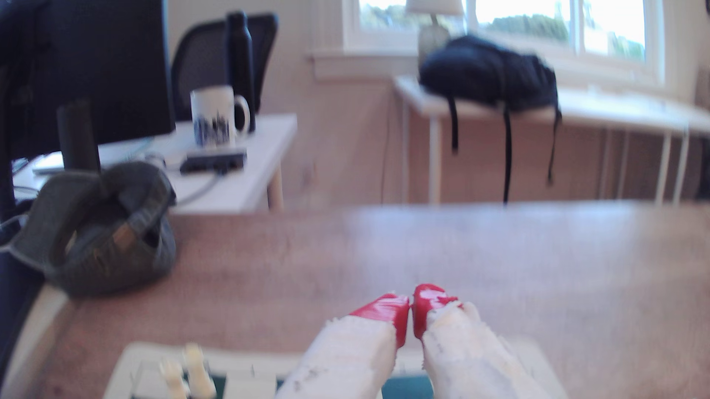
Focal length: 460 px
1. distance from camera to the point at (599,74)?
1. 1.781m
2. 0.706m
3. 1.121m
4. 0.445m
1. 1.781m
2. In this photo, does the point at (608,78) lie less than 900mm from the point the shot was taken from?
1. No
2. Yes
1. No
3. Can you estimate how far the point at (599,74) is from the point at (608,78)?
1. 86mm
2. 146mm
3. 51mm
3. 51mm
